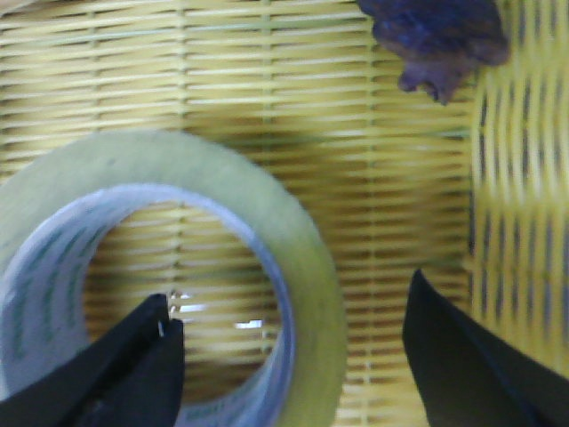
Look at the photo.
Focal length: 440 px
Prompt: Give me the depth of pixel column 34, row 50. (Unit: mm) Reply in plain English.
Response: Measured from the camera, pixel column 34, row 50 is 167 mm away.

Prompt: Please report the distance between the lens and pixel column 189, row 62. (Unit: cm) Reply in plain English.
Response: Pixel column 189, row 62 has a depth from the camera of 16.6 cm.

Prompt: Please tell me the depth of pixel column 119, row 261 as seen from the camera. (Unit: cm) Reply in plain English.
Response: The distance between the lens and pixel column 119, row 261 is 16.8 cm.

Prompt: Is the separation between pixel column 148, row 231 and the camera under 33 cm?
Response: yes

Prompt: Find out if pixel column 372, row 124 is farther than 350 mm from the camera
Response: no

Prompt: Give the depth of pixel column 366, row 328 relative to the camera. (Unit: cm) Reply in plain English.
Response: Pixel column 366, row 328 sits 16.4 cm from the camera.

